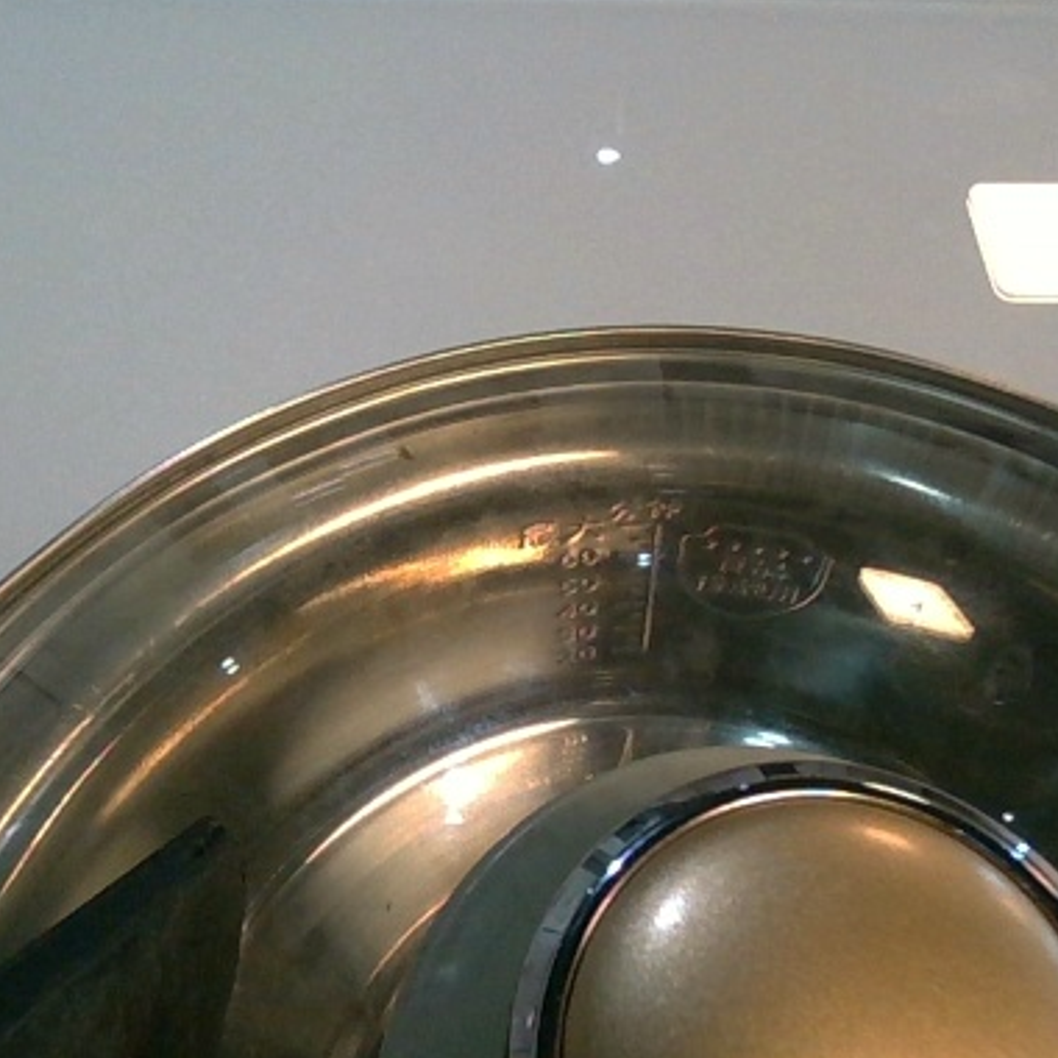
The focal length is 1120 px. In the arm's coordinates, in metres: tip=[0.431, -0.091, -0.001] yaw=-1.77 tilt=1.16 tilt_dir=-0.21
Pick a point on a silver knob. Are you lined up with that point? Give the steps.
Silver knob: at (847, 1048)
Going straight down, the gripper lands at: (690, 865)
Gap right in the picture ≈ 0.008 m
Gap up in the picture ≈ -0.021 m
Picture right, in the arm's axes = (cos(yaw), sin(yaw)) = (cos(-1.77), sin(-1.77)) = (-0.198, -0.980)
Picture up, in the arm's axes = (-sin(yaw), cos(yaw)) = (0.980, -0.198)
Move = gap right * picture right + gap up * picture up = 0.008 * (-0.198, -0.980) + (-0.021) * (0.980, -0.198) = (-0.022, -0.004) m
Target = tip + move = (0.431, -0.091) + (-0.022, -0.004) = (0.409, -0.095) m
Length of the move = sqrt((-0.022)^2 + (-0.004)^2) = 0.022 m
Lined up (within 0.02 m)? 0.022 >= 0.02, so no
